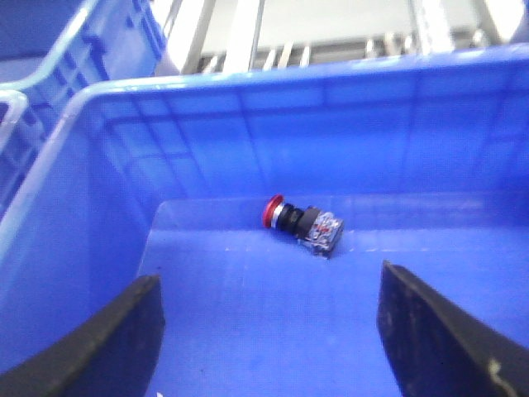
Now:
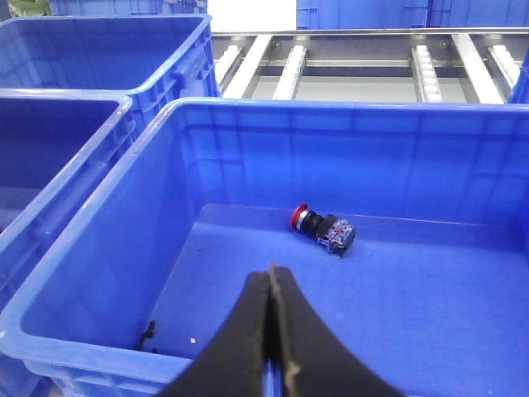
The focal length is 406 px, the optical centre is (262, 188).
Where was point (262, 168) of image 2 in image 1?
[218, 158]
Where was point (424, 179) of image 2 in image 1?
[426, 151]
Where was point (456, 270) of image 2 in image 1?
[471, 261]
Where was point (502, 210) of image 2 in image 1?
[527, 174]
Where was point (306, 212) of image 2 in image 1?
[281, 206]
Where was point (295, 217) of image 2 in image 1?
[268, 215]
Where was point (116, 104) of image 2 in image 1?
[5, 107]
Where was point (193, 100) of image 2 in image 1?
[105, 91]
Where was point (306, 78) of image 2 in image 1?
out of view
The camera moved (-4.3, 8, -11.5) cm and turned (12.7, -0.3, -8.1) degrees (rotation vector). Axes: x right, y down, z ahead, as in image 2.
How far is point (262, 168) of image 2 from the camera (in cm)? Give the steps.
In image 1: (218, 158)
Lens distortion: small
Corrected for the turn = (218, 158) rotated by (-12.7, 0.3, 8.1) degrees = (218, 242)
Disparity in y = 242 - 168 = 74 px
Pixels from centre = 242 - 188 = 54 px
Depth = (focal length * move down - pixels from centre * move ahead) / disparity = (406 * 8 - 54 * (-11.5)) / 74 = (3248 - (-621)) / 74 = 3869 / 74 = 52.3 cm
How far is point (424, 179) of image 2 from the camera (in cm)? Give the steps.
In image 1: (426, 151)
Lens distortion: small
Corrected for the turn = (426, 151) rotated by (-12.7, 0.3, 8.1) degrees = (427, 265)
Disparity in y = 265 - 179 = 86 px
Pixels from centre = 265 - 188 = 77 px
Depth = (focal length * move down - pixels from centre * move ahead) / disparity = (406 * 8 - 77 * (-11.5)) / 86 = (3248 - (-885.5)) / 86 = 4133.5 / 86 = 48.1 cm
